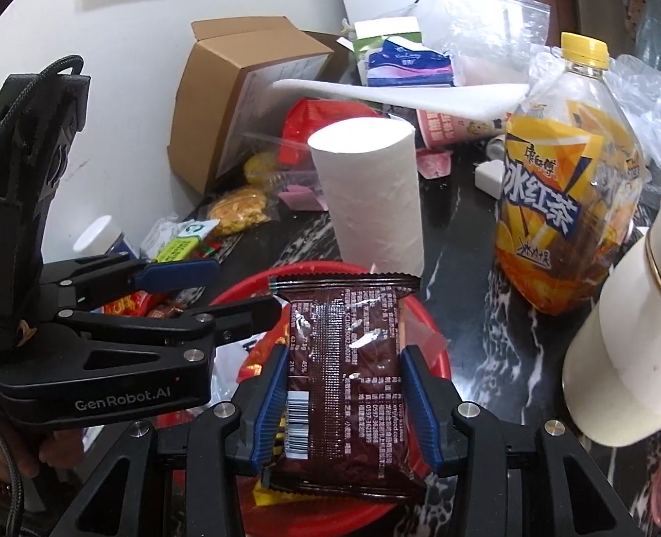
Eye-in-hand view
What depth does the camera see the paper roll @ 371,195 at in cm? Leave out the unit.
18.6
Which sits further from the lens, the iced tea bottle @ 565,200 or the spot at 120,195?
spot at 120,195
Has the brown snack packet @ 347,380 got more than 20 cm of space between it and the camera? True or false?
false
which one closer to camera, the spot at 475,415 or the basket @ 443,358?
spot at 475,415
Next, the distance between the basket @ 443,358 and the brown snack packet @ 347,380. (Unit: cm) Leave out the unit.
6.2
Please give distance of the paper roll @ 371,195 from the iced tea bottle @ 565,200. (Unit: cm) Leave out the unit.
12.1
